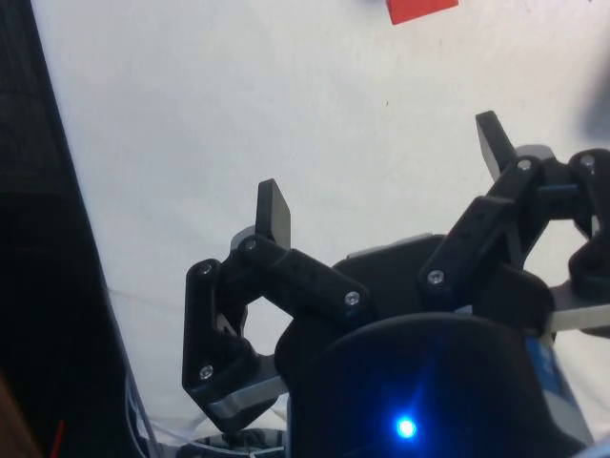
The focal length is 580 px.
Depth reading at the spot at [153, 142]?
=> 0.556 m
Depth reading at the spot at [59, 362]?
=> 1.252 m
Depth reading at the spot at [96, 242]?
=> 0.647 m
Depth reading at the spot at [377, 388]?
=> 0.111 m
Depth reading at the spot at [258, 327]?
=> 0.763 m
